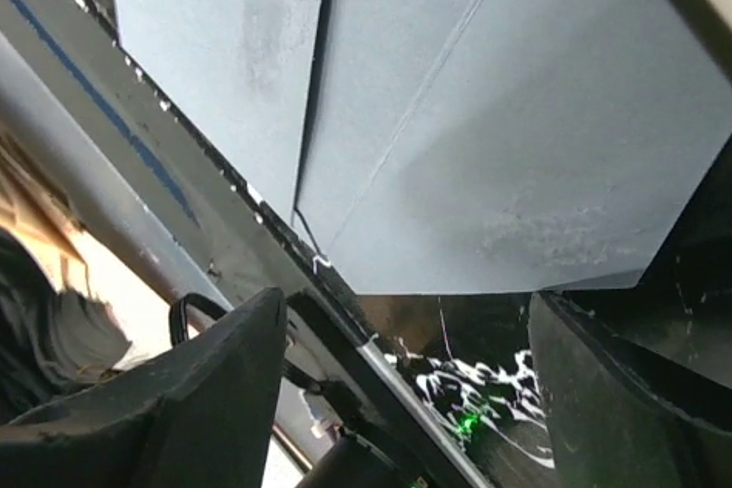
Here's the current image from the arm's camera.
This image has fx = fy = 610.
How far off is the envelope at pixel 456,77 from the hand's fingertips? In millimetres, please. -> About 56 mm
